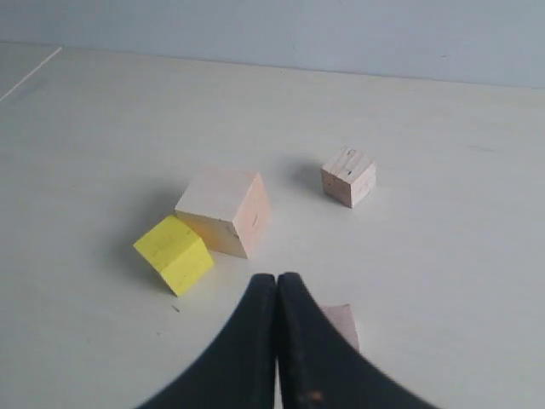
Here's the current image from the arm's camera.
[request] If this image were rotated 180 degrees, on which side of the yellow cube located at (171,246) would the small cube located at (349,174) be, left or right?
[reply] Left
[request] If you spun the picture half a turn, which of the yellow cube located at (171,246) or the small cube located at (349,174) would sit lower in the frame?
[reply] The small cube
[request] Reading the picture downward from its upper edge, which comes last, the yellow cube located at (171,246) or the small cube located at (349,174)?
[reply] The yellow cube
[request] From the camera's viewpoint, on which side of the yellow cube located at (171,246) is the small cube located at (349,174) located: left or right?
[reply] Right
